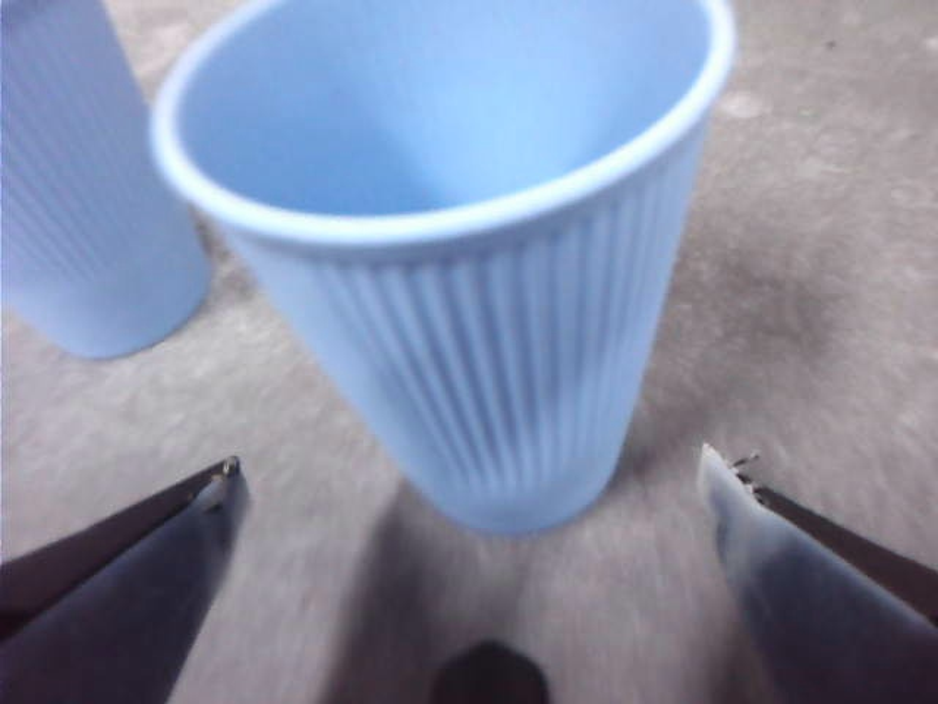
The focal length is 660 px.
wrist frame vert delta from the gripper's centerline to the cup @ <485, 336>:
4.1 cm up
